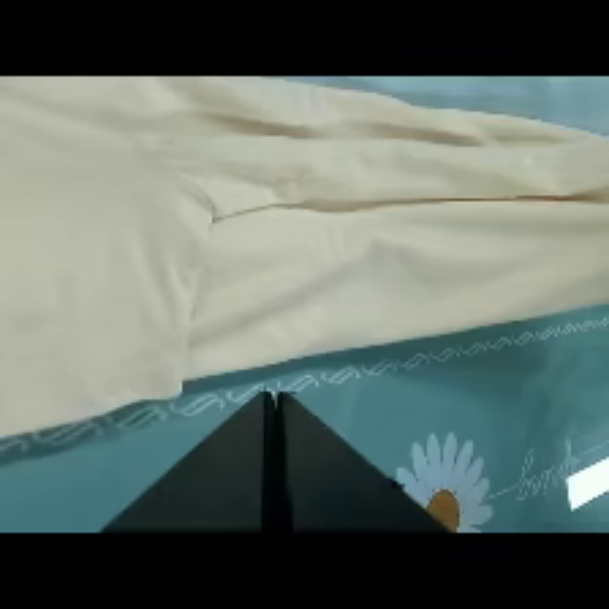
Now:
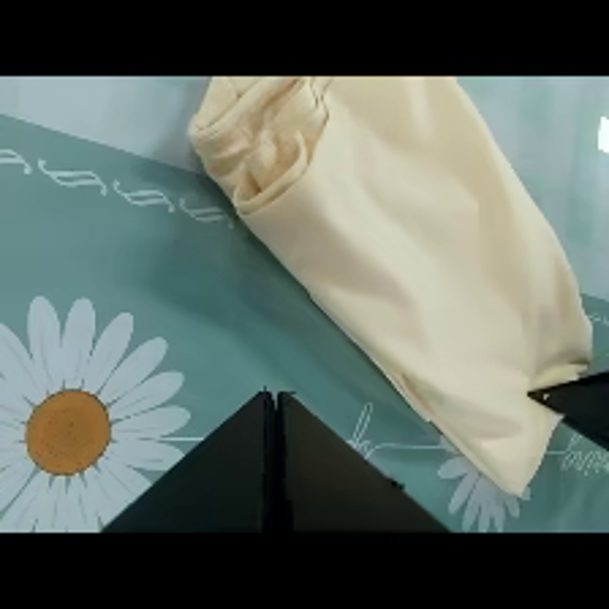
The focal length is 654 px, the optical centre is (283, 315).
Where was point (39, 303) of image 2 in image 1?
out of view
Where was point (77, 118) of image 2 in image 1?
out of view
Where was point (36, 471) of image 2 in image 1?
out of view
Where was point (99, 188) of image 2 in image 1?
out of view
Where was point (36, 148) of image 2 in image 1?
out of view
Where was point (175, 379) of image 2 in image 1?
out of view
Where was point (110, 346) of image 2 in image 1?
out of view
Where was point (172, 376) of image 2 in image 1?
out of view
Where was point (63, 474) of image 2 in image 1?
out of view
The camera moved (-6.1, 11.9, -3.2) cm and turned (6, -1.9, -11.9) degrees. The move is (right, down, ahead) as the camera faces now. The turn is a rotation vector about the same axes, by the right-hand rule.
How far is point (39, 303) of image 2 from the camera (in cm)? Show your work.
Match in image 1: out of view, so can't triangulate
Estimated depth ≈ 28.1 cm
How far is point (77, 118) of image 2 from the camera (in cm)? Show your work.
Match in image 1: out of view, so can't triangulate
Estimated depth ≈ 29.3 cm
